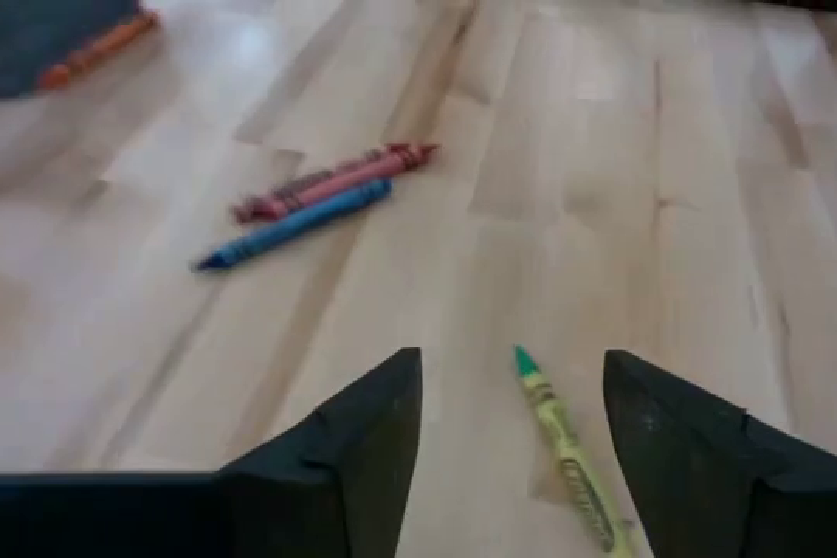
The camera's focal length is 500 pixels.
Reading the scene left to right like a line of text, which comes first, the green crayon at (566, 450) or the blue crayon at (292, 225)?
the blue crayon
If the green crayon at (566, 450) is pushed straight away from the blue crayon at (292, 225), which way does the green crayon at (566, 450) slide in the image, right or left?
right
